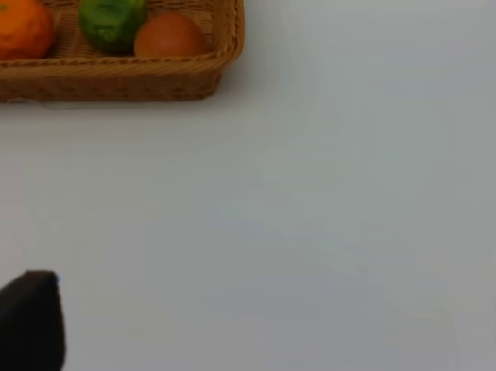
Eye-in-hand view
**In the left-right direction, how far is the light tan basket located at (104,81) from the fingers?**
Measured left/right from the fingertips, the light tan basket located at (104,81) sits 14.6 centimeters left.

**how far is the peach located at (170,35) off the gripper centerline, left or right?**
Seen from the wrist camera, the peach located at (170,35) is offset from the fingertips by 8.8 centimeters left.

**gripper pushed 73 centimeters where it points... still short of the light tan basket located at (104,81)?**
Nope.

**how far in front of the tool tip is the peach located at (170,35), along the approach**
In the gripper's forward direction, the gap from the tips to the peach located at (170,35) measures 43.3 centimeters.

